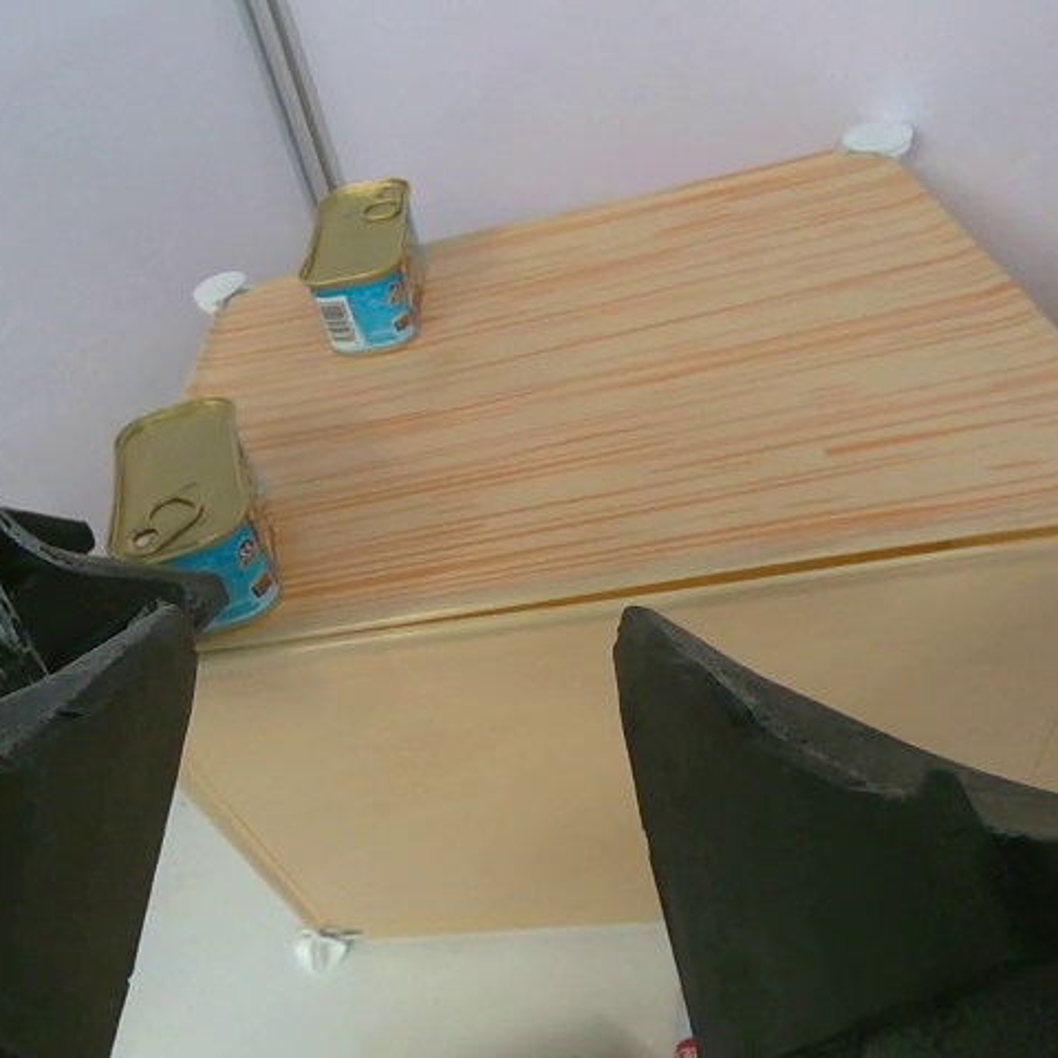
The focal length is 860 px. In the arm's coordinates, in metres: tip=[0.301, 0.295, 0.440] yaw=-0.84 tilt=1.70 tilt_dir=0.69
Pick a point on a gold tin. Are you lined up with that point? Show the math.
Gold tin: pixel (360, 270)
Spot straight below the gripper: (527, 919)
Error right in the image ≈ -0.045 m
Error up in the image ≈ 0.313 m
Image right, in the arm's axes = (cos(yaw), sin(yaw)) = (cos(-0.84), sin(-0.84)) = (0.667, -0.745)
Image up, in the arm's axes = (-sin(yaw), cos(yaw)) = (0.745, 0.667)
Move = error right * image right + error up * image up = -0.045 * (0.667, -0.745) + 0.313 * (0.745, 0.667) = (0.203, 0.242) m
Goal = tip + move = (0.301, 0.295) + (0.203, 0.242) = (0.504, 0.537) m
Distance to move = sqrt(0.203^2 + 0.242^2) = 0.316 m
Lined up (within 0.02 m)? 0.316 >= 0.02, so no
